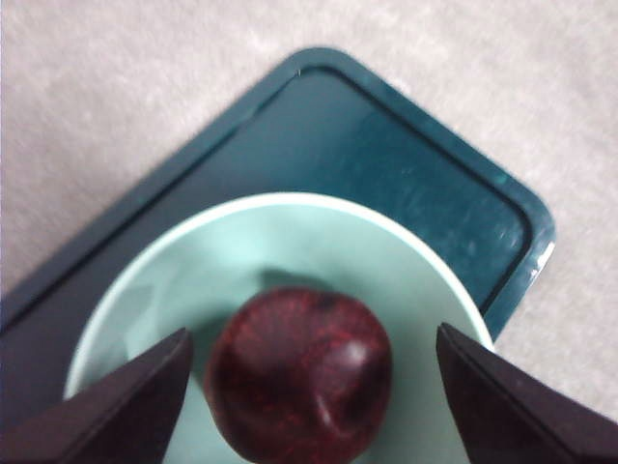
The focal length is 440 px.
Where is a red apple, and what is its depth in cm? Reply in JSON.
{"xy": [296, 382], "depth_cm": 12.6}
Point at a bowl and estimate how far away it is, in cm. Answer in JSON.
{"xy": [254, 244], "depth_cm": 16.3}
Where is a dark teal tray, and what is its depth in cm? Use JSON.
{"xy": [323, 126], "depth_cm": 22.3}
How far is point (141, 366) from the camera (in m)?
0.098
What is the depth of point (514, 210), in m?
0.217
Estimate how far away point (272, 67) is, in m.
0.236
